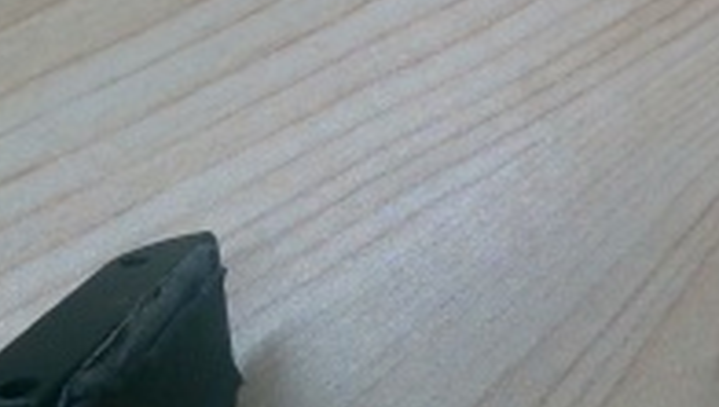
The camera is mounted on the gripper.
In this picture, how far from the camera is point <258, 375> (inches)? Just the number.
4.1
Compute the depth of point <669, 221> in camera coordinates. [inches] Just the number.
4.2
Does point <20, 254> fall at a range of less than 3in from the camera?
No.
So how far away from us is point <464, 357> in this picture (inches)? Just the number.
4.0
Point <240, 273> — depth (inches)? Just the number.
4.5
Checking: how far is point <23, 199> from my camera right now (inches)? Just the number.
4.9
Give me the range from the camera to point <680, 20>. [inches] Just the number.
4.9
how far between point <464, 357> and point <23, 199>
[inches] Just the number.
2.7
